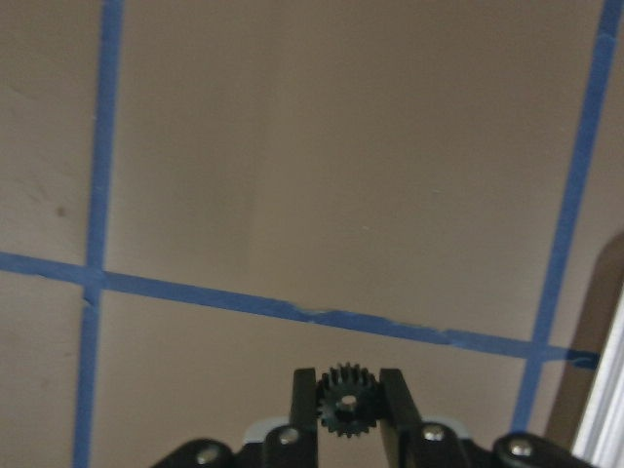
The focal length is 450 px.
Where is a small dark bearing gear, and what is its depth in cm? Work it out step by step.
Location: (347, 389)
Edge pixels: (318, 400), (375, 400)
Size in the image = 375 - 318 = 57 px
Actual size ≈ 1.7 cm
Distance from the camera = focal length · actual size / size in the image = 450 · 1.7 / 57 = 13.4 cm
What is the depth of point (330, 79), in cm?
22.1
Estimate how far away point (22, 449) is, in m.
0.256
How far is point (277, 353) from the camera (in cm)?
24.6
